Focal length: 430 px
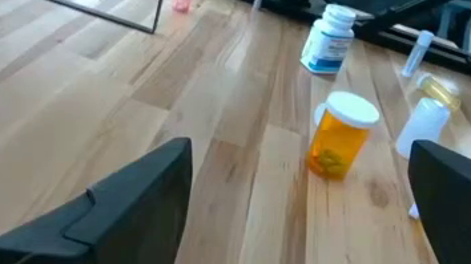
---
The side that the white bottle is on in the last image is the right.
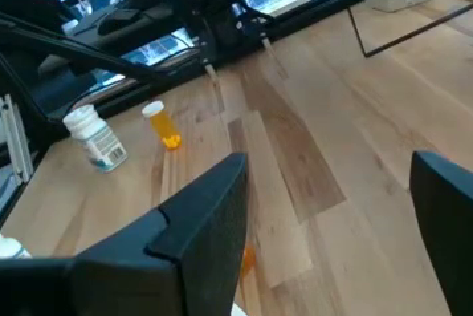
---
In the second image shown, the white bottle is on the left.
